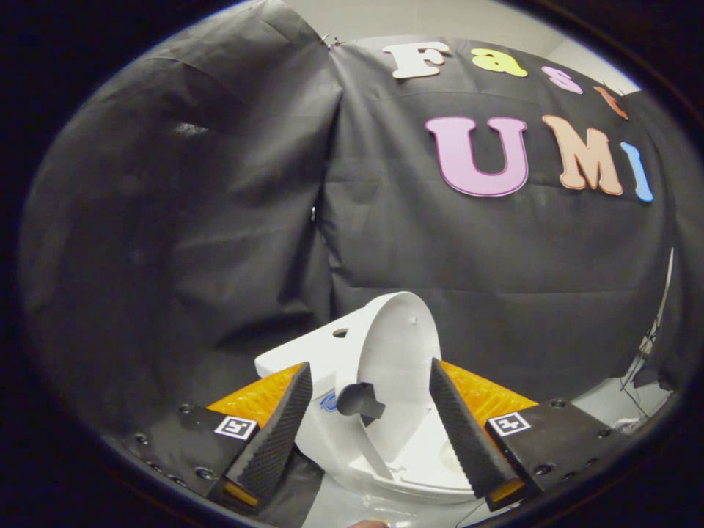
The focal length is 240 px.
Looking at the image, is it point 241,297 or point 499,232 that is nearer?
point 241,297

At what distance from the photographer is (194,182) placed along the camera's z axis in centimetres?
36.7

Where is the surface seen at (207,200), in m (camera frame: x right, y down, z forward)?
(-0.280, -0.140, 0.387)

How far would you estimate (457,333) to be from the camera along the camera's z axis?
0.670 m

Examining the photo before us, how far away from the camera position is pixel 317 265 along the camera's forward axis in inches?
25.38

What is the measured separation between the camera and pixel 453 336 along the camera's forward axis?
676mm

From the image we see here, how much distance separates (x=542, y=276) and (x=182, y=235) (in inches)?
35.29

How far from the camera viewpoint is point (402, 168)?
0.664 meters

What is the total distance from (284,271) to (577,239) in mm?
841

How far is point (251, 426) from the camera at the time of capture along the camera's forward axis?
6.5 cm

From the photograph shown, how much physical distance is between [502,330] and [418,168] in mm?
630

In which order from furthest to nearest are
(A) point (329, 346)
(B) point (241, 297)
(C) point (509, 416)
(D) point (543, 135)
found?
(D) point (543, 135)
(B) point (241, 297)
(A) point (329, 346)
(C) point (509, 416)

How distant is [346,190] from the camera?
71.3cm

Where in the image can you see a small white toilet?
(369,411)

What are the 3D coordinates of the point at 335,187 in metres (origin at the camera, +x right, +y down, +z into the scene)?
(-0.055, -0.274, 0.717)

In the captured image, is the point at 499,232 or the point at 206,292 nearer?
the point at 206,292

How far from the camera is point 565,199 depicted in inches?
19.18

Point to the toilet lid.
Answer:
(399, 351)

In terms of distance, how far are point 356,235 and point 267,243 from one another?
11.98 inches
